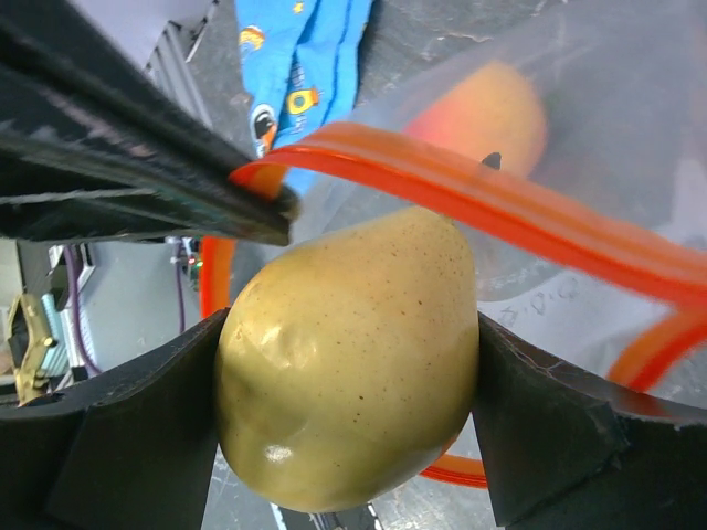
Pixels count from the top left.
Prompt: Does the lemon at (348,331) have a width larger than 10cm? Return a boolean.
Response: false

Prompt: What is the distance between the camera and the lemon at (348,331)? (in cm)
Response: 9.3

